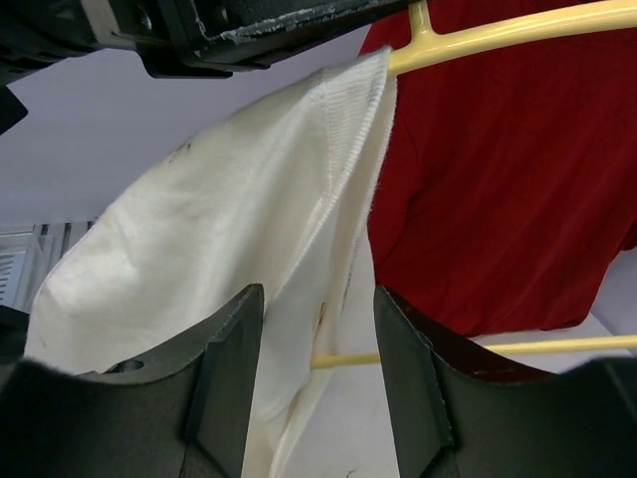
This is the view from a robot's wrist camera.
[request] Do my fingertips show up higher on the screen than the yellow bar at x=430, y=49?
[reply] No.
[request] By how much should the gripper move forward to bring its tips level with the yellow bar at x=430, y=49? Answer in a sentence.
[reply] The along-axis distance from the fingertips to the yellow bar at x=430, y=49 works out to 0.027 m.
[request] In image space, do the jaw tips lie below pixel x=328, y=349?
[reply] No.
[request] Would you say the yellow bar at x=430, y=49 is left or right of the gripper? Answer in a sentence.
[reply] To line up with the yellow bar at x=430, y=49, the gripper must shift right.
